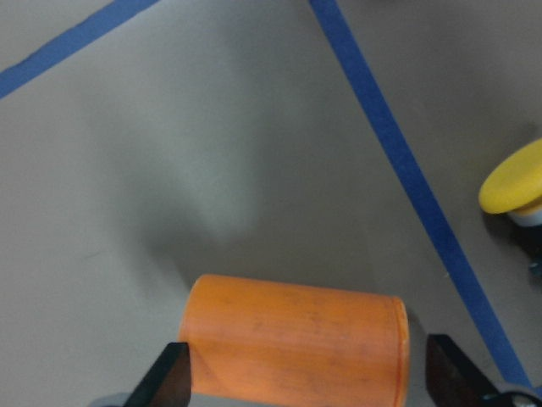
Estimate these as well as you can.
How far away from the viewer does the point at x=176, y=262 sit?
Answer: 0.181 metres
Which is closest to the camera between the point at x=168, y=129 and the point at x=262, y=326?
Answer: the point at x=262, y=326
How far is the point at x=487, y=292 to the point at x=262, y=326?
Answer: 0.105 metres
